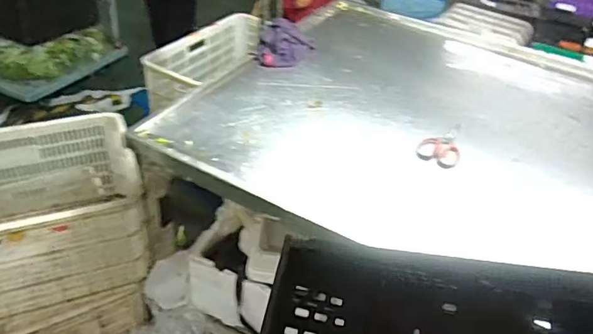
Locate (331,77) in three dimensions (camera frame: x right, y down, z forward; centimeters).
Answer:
(9.8, -25.0, 138.6)

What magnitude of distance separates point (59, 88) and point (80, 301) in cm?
155.4

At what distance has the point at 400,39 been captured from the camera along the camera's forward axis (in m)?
1.604

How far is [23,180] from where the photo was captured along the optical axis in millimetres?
1642

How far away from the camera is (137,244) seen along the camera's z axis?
4.288ft

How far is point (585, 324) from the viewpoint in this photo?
560 millimetres

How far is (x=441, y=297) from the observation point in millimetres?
687

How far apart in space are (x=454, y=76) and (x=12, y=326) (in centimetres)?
143.8

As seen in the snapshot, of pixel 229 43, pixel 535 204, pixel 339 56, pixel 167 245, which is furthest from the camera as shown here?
pixel 229 43

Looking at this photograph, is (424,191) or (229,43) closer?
(424,191)

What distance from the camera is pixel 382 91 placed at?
135.6cm

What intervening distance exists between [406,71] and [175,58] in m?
0.898

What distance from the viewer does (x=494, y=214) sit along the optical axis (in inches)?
41.67

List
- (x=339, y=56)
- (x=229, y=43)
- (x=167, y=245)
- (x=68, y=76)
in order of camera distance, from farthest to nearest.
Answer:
(x=68, y=76)
(x=229, y=43)
(x=339, y=56)
(x=167, y=245)

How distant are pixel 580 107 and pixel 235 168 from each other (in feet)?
3.333

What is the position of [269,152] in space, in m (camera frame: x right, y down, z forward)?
(-0.060, -0.031, 1.096)

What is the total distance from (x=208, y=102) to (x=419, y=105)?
0.551m

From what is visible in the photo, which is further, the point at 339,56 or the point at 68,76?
the point at 68,76

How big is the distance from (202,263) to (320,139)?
0.458 meters

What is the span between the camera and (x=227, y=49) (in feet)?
6.893

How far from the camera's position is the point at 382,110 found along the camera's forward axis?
126.3 centimetres

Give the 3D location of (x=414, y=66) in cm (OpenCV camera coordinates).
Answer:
(36.2, -30.9, 151.6)

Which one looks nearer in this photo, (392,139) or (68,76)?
(392,139)
